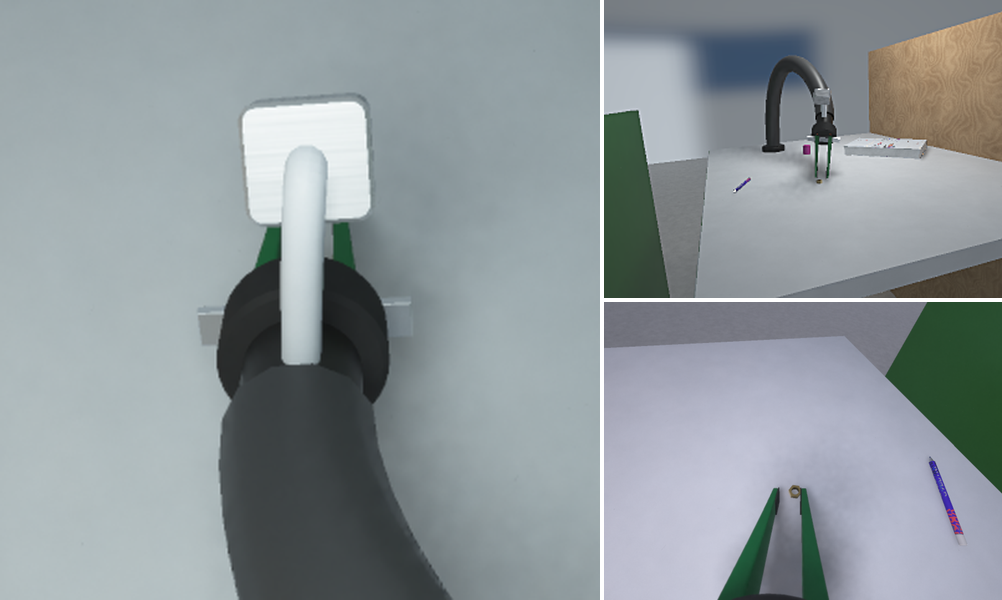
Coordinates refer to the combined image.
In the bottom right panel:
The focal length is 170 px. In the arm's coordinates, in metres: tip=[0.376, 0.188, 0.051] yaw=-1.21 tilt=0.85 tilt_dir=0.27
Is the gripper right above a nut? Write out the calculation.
Nut: at (791, 493)
Spot straight below the gripper: (789, 498)
Error right in the image ≈ 0.002 m
Error up in the image ≈ 0.002 m
Image right, in the arm's axes = (cos(yaw), sin(yaw)) = (cos(-1.21), sin(-1.21)) = (0.353, -0.936)
Image up, in the arm's axes = (-sin(yaw), cos(yaw)) = (0.936, 0.353)
Move = error right × image right + error up × image up = 0.002 × (0.353, -0.936) + 0.002 × (0.936, 0.353) = (0.003, -0.001) m
Goal = tip + move = (0.376, 0.188) + (0.003, -0.001) = (0.379, 0.187) m
Length of the move = √(0.003² + (-0.001)²) = 0.003 m
Lined up (within 0.02 m)? 0.003 < 0.02, so yes
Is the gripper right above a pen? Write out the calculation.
Pen: at (948, 504)
Spot straight below the gripper: (789, 498)
Error right in the image ≈ 0.189 m
Error up in the image ≈ -0.003 m
Image right, in the arm's axes = (cos(yaw), sin(yaw)) = (cos(-1.21), sin(-1.21)) = (0.353, -0.936)
Image up, in the arm's axes = (-sin(yaw), cos(yaw)) = (0.936, 0.353)
Move = error right × image right + error up × image up = 0.189 × (0.353, -0.936) + (-0.003) × (0.936, 0.353) = (0.064, -0.178) m
Goal = tip + move = (0.376, 0.188) + (0.064, -0.178) = (0.440, 0.010) m
Length of the move = √(0.064² + (-0.178)²) = 0.189 m
Lined up (within 0.02 m)? 0.189 ≥ 0.02, so no
